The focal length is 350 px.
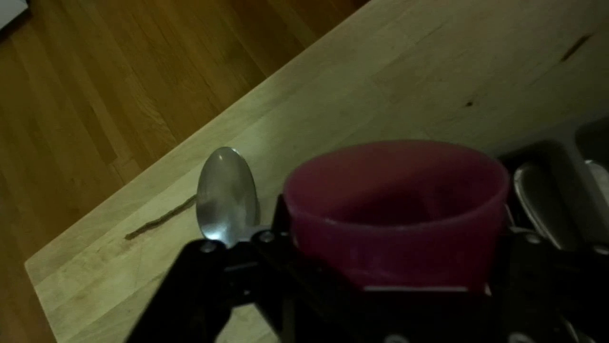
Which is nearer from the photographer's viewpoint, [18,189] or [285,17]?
[285,17]

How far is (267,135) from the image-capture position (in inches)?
9.05

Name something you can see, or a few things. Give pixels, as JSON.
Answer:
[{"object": "translucent pink cup", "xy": [400, 252]}]

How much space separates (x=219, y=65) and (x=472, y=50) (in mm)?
1190

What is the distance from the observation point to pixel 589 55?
0.197m

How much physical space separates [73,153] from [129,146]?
0.259 meters

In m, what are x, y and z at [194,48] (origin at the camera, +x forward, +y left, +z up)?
(1.310, 0.422, 0.465)

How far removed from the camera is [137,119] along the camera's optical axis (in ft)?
4.335

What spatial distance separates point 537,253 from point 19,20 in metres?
2.064

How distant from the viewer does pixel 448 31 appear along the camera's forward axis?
21.6cm

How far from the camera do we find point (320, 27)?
3.963ft

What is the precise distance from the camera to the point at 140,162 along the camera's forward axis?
1.300 m

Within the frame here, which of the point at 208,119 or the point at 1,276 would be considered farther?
the point at 1,276

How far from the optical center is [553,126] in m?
0.156

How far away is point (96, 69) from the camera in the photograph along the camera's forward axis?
1401 mm

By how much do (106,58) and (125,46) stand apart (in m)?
0.095

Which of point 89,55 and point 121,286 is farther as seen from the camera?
point 89,55

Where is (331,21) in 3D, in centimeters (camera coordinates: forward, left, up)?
(120.3, -8.3, 52.2)
